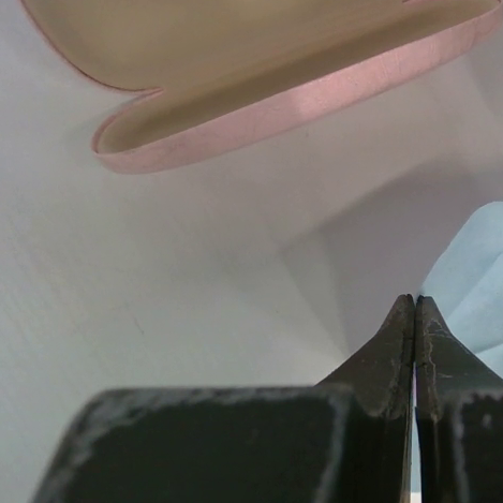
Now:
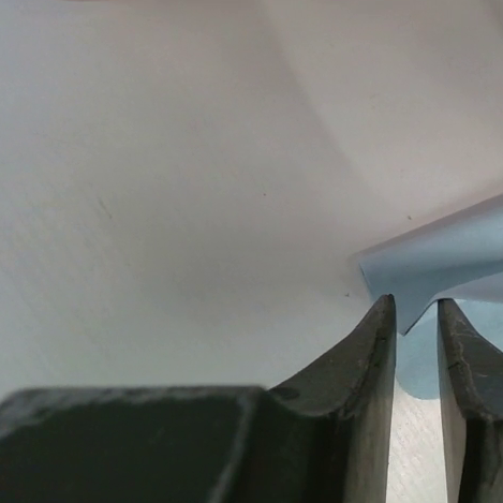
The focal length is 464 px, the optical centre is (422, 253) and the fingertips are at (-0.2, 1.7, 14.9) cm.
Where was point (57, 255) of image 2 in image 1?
[94, 368]
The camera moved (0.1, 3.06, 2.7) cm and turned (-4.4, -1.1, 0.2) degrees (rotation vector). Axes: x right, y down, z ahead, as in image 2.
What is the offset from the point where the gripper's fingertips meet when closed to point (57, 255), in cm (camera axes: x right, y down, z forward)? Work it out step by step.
In image 1: (94, 368)
Lens distortion: small
Without the rotation = (94, 368) rotated by (4.4, 1.1, -0.2) degrees = (113, 331)
Parallax in y = 331 − 255 = 76 px
Pixels from centre = 331 − 253 = 78 px
Depth = (focal length × move down − pixels from centre × move ahead) ÷ parallax = (464 × 3.06 − 78 × 2.7) ÷ 76 = (1419.84 − 210.6) ÷ 76 = 1209.24 ÷ 76 = 15.9 cm
Right of the camera ≈ -12.7 cm
Down from the camera ≈ 0.1 cm
From the fingertips = (right, down, depth) − fingertips = (-12.7, 0.1, 15.9) − (-0.2, 1.7, 14.9) = (-12.5, -1.6, 1.0) cm
Would the fingertips close on that exact spot? no
